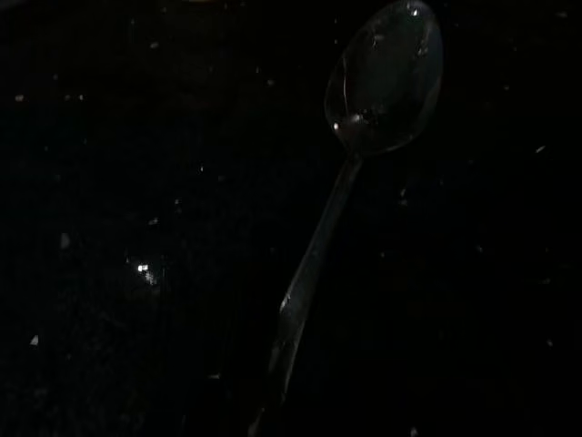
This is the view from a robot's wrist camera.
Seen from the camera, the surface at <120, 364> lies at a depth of 13.1 centimetres.
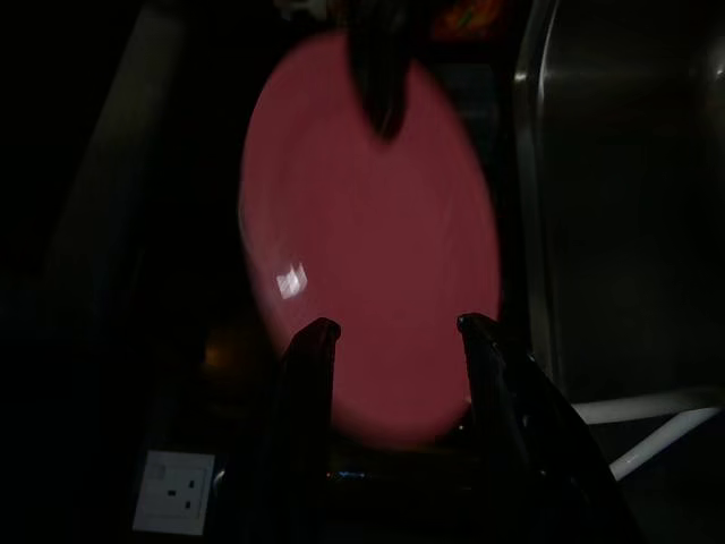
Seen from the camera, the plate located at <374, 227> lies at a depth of 25.8 centimetres.
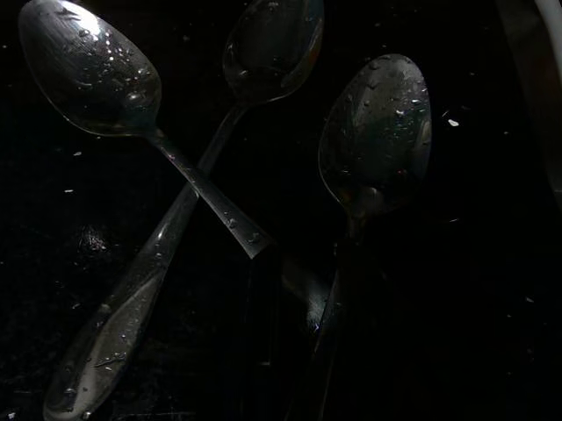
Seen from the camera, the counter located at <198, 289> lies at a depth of 11.7 centimetres.
